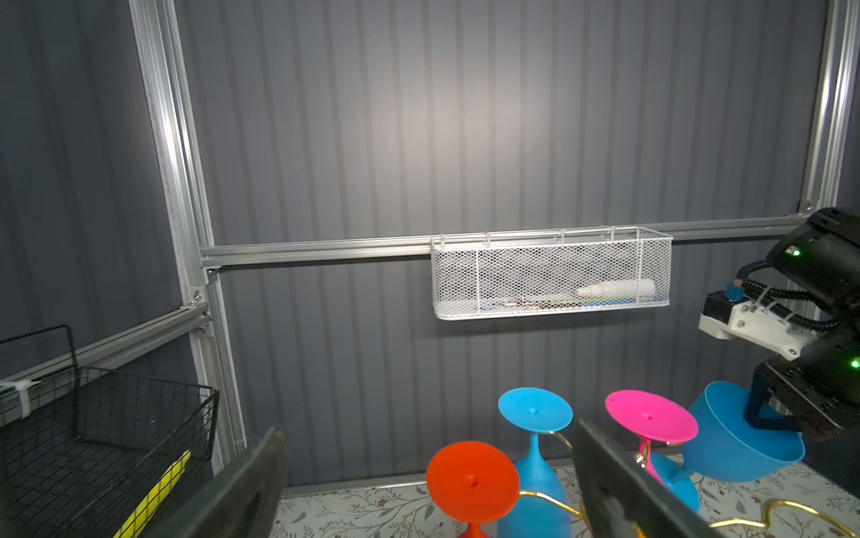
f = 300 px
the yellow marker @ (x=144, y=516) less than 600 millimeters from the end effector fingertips yes
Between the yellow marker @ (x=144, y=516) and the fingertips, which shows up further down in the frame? the yellow marker @ (x=144, y=516)
